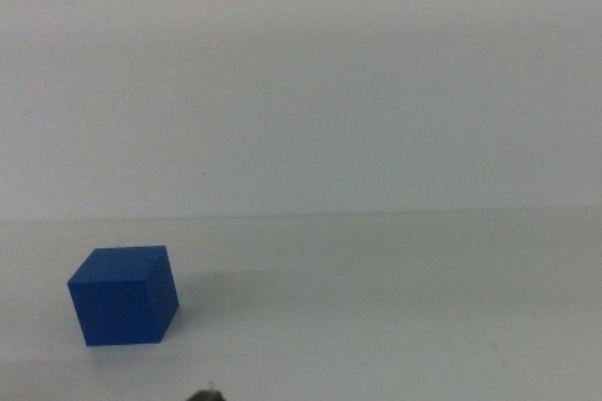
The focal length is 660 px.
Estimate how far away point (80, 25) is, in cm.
56.5
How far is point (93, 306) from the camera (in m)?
0.441
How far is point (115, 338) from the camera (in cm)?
45.5
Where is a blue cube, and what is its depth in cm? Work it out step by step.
Location: (124, 293)
Edge pixels: (73, 298), (175, 293)
Apparent size = √((175 - 73)² + (298 - 293)²) = 102 px
Real size ≈ 6.8 cm
Depth = focal length × real size / apparent size = 660 × 6.8 / 102 = 44.0 cm
